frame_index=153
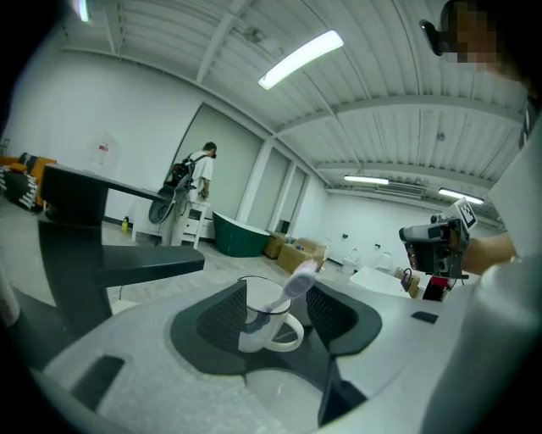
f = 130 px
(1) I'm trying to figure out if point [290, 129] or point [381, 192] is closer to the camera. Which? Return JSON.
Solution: {"answer": "point [290, 129]"}
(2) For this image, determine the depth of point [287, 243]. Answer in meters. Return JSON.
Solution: {"answer_m": 2.66}
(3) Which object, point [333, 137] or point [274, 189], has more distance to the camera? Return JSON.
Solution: {"answer": "point [274, 189]"}
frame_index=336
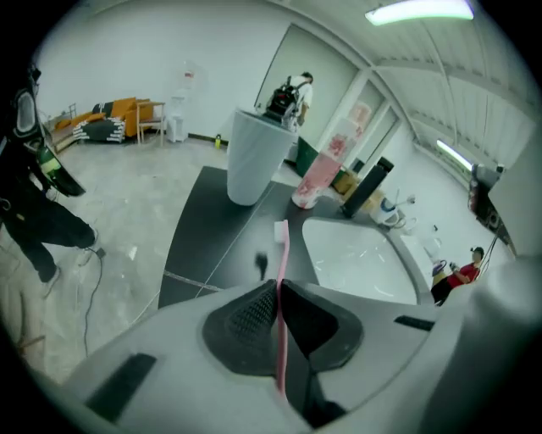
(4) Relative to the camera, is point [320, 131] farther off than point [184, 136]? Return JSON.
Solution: {"answer": true}
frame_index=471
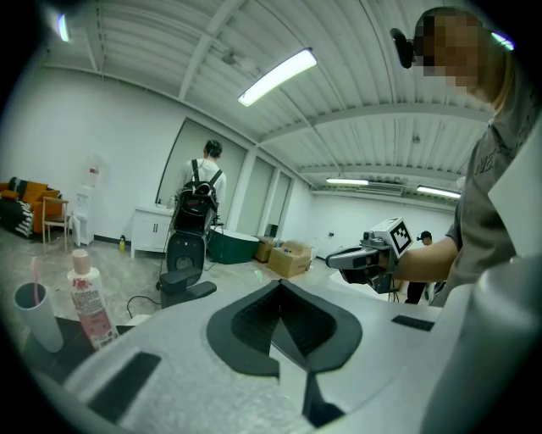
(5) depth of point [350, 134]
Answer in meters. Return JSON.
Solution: {"answer_m": 1.89}
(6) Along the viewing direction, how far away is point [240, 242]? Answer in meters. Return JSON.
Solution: {"answer_m": 2.37}
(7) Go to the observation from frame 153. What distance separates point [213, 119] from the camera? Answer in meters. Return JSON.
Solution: {"answer_m": 2.02}
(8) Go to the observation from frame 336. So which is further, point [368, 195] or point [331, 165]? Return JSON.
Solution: {"answer": "point [368, 195]"}
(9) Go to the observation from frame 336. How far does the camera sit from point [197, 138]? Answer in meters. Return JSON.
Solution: {"answer_m": 1.97}
